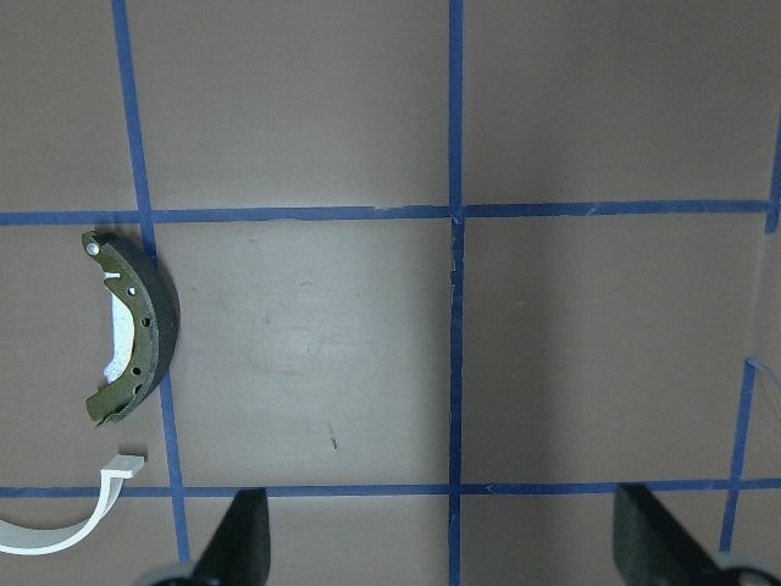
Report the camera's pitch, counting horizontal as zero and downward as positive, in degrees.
About 77 degrees
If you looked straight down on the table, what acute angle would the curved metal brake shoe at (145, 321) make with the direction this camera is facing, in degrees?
About 2 degrees
